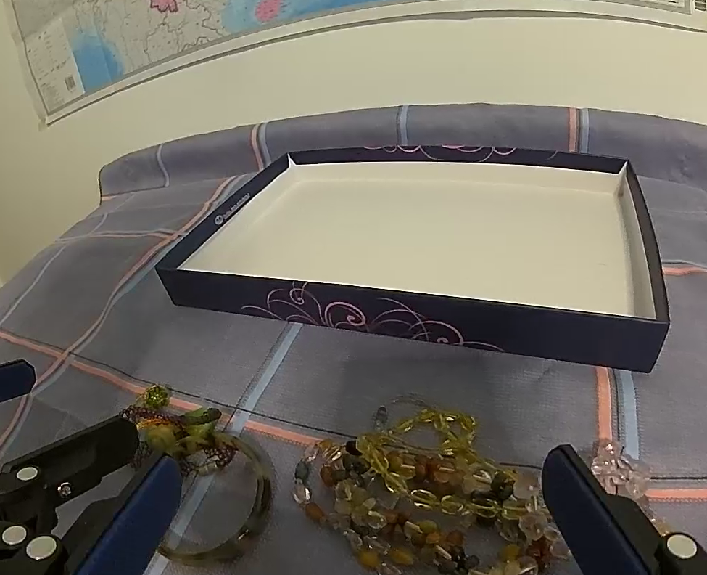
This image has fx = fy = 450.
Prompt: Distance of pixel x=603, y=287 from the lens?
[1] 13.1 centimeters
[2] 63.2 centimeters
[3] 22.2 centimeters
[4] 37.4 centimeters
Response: [3] 22.2 centimeters

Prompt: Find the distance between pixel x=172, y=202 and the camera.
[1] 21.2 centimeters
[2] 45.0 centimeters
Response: [2] 45.0 centimeters

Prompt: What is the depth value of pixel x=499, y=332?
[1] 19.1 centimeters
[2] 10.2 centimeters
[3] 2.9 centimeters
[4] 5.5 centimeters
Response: [1] 19.1 centimeters

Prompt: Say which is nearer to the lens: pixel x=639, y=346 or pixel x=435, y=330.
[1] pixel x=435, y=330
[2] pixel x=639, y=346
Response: [2] pixel x=639, y=346

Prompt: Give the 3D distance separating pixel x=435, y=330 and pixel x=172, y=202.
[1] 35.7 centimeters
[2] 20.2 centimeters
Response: [1] 35.7 centimeters

